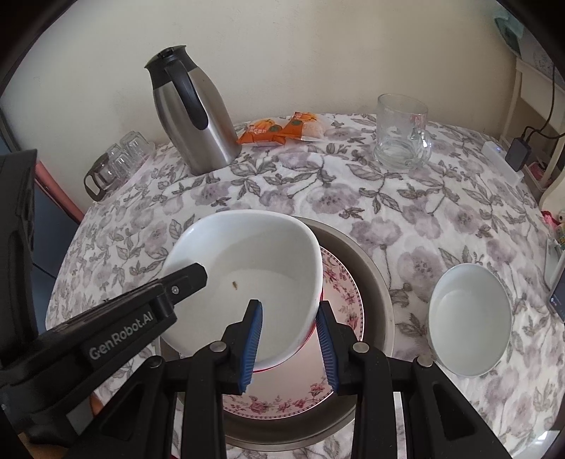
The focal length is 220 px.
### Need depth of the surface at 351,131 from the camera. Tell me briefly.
The surface at 351,131 sits about 38.6 centimeters away.

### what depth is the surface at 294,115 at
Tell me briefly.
39.2 centimeters, roughly.

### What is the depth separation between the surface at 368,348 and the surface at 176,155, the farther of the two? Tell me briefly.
Estimated 42.1 centimeters.

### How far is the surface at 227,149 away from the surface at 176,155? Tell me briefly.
My estimate is 21.9 centimeters.

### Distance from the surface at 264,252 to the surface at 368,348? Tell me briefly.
Around 11.0 centimeters.

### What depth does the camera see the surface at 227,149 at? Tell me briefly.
It's roughly 38.4 centimeters from the lens.

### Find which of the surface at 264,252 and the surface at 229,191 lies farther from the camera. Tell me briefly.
The more distant is the surface at 229,191.

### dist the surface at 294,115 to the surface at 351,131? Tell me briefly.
12.3 centimeters

